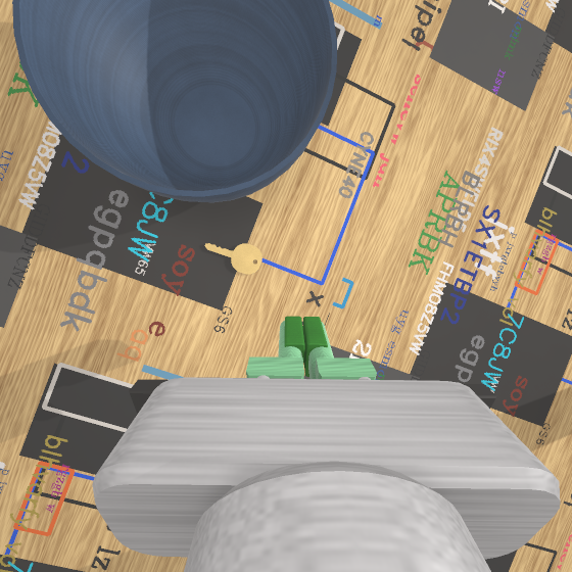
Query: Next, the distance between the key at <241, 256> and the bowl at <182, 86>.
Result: 14.2 centimetres
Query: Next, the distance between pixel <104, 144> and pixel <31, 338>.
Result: 16.5 centimetres
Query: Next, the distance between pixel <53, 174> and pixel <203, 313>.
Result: 15.9 centimetres
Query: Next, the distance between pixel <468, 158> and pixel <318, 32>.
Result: 17.4 centimetres
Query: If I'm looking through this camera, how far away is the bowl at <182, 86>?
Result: 16.7 centimetres
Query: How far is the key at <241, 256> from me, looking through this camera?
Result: 18.0 centimetres
